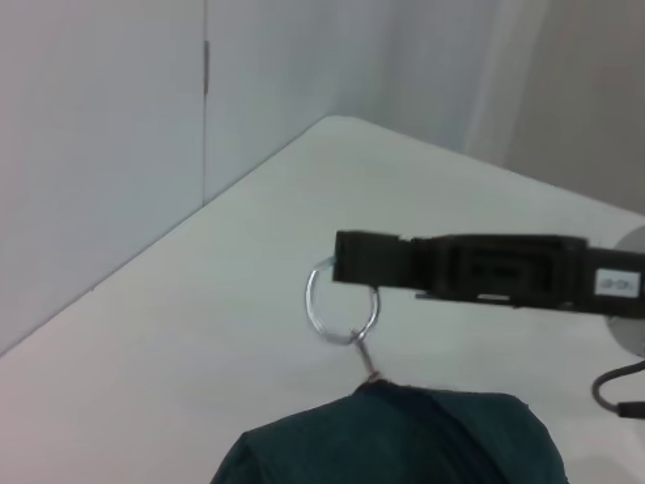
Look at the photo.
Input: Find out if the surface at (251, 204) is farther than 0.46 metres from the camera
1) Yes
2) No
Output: 1)
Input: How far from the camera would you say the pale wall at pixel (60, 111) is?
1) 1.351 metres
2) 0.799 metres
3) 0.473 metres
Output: 3)
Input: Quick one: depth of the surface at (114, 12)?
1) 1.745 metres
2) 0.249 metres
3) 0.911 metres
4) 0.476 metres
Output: 4)
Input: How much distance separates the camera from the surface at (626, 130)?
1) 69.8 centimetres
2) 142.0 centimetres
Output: 2)
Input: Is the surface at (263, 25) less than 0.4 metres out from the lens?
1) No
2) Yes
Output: 1)
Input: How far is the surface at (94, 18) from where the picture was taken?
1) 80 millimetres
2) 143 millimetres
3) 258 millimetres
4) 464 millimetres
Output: 4)
